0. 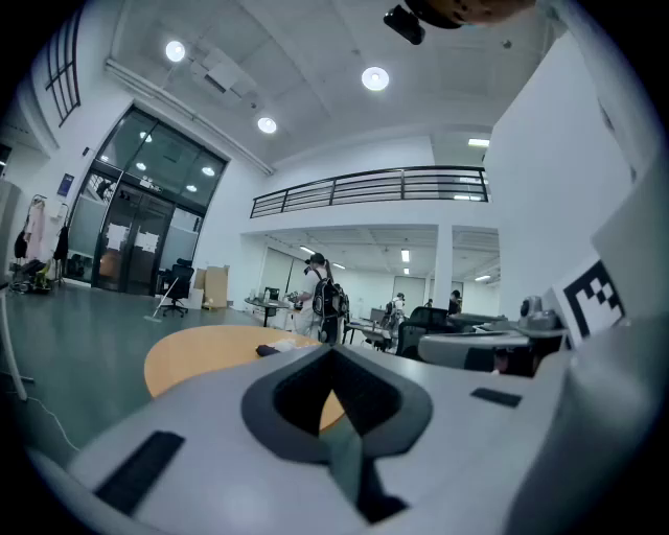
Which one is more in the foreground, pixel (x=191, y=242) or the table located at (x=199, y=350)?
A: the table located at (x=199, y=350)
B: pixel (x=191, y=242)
A
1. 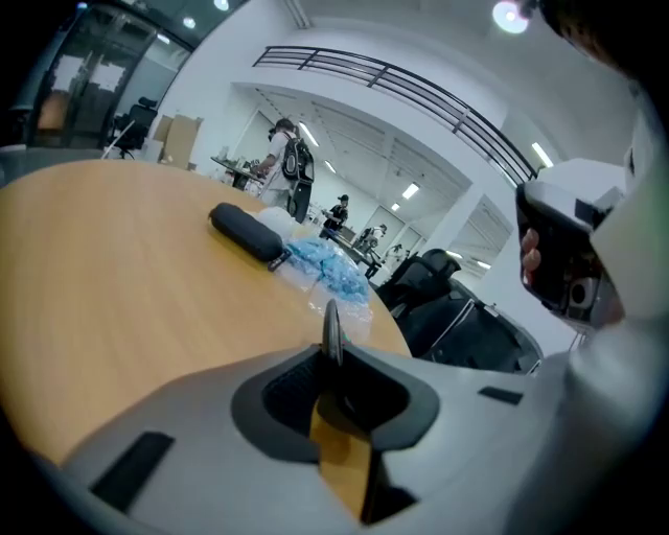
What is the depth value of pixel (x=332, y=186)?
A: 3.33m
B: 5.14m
B
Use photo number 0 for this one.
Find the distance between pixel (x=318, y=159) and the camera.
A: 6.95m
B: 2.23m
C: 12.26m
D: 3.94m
D
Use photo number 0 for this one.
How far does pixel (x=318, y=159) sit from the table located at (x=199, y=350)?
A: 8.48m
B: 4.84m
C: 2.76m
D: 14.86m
B
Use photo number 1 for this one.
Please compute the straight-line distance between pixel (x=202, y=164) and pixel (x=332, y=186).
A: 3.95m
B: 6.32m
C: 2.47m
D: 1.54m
A
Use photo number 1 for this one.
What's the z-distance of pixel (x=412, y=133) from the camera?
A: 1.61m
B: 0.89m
A
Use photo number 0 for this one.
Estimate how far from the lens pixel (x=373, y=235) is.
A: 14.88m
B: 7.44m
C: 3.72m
C
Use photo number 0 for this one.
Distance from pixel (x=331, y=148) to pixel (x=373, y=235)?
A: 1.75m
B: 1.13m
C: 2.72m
C
